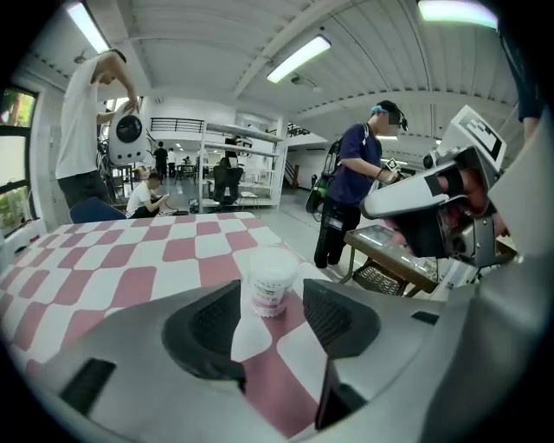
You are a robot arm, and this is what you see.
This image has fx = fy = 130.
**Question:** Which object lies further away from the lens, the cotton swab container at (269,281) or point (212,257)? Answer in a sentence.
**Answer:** Point (212,257) is the more distant one.

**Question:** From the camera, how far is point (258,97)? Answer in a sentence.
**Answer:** I'd say 8.5 feet.

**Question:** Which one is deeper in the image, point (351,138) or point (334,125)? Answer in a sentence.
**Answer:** My answer is point (334,125).

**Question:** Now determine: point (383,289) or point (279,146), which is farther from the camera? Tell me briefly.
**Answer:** Farther: point (279,146)

